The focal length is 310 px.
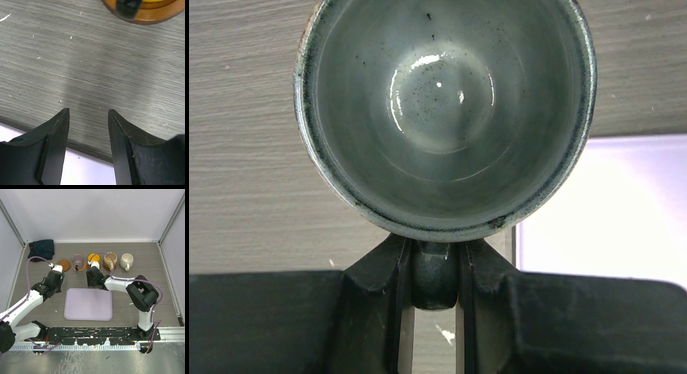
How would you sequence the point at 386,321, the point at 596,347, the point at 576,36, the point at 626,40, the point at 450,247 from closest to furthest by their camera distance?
the point at 596,347, the point at 386,321, the point at 576,36, the point at 450,247, the point at 626,40

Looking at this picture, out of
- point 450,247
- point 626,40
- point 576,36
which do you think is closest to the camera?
point 576,36

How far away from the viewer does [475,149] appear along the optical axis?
12.2cm

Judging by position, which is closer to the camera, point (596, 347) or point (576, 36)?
point (596, 347)

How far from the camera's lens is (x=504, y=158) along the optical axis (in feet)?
0.366

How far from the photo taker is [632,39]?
0.217m

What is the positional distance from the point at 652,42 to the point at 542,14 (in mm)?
189

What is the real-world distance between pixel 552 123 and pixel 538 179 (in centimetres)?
1.8

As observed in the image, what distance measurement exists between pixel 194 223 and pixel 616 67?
38.7 cm

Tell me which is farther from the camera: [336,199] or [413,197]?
[336,199]

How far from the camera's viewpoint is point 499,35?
0.104 m

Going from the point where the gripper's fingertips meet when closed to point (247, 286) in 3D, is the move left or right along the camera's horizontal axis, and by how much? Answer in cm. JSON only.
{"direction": "left", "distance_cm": 1.9}

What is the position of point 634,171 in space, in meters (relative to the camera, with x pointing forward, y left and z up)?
(0.226, -0.147, 0.012)

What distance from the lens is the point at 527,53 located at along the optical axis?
10.0 cm

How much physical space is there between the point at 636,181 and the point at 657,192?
0.017 metres

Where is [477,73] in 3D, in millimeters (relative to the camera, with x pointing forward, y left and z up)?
(118, -15, 45)

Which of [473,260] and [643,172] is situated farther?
[643,172]

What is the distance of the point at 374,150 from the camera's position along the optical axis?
0.368 feet

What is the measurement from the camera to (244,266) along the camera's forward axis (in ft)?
0.934

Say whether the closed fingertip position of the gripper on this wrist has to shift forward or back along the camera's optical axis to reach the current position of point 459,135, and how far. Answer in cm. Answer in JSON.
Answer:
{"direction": "back", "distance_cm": 2.5}

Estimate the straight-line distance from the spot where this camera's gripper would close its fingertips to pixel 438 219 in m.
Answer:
0.054

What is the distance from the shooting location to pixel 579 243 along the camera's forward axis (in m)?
0.238

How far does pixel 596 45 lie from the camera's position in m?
0.221

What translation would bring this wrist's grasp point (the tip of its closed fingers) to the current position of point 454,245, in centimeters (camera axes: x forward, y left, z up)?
(-4.2, -0.8, -0.3)

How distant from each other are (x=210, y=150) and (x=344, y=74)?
251mm

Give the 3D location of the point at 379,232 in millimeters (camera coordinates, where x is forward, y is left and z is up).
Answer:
(262, 50, -38)
